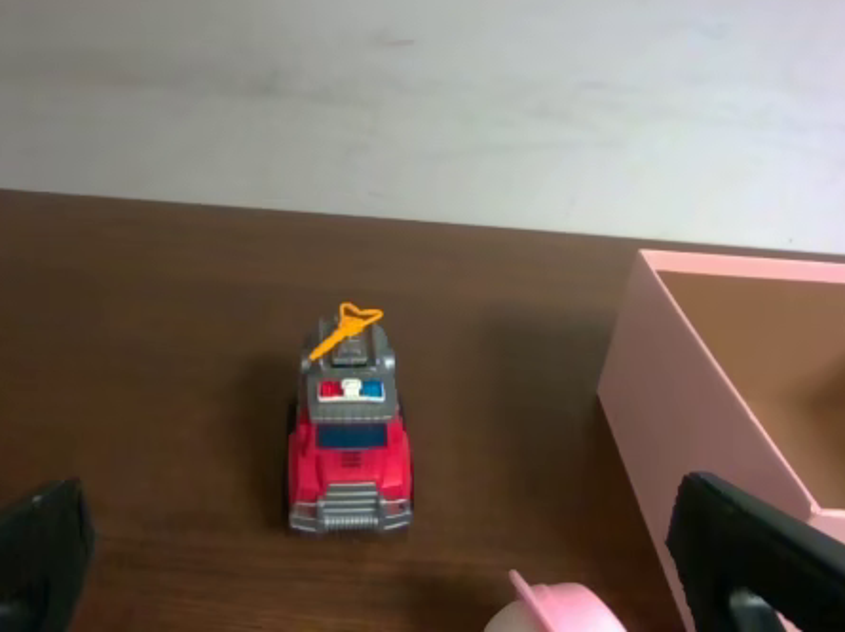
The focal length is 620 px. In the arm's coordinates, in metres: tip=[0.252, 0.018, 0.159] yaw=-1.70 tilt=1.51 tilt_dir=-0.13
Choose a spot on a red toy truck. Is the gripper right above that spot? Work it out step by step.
Red toy truck: pixel (352, 433)
Where the gripper would land: below the picture
Error right in the picture: about -0.008 m
Error up in the picture: about 0.145 m
Picture right, in the arm's axes = (cos(yaw), sin(yaw)) = (cos(-1.70), sin(-1.70)) = (-0.129, -0.992)
Picture up, in the arm's axes = (-sin(yaw), cos(yaw)) = (0.992, -0.129)
Move = error right * picture right + error up * picture up = -0.008 * (-0.129, -0.992) + 0.145 * (0.992, -0.129) = (0.145, -0.011) m
Goal = tip + move = (0.252, 0.018) + (0.145, -0.011) = (0.397, 0.007) m
Distance to move = sqrt(0.145^2 + (-0.011)^2) = 0.145 m
Lined up (within 0.02 m)? 0.145 >= 0.02, so no
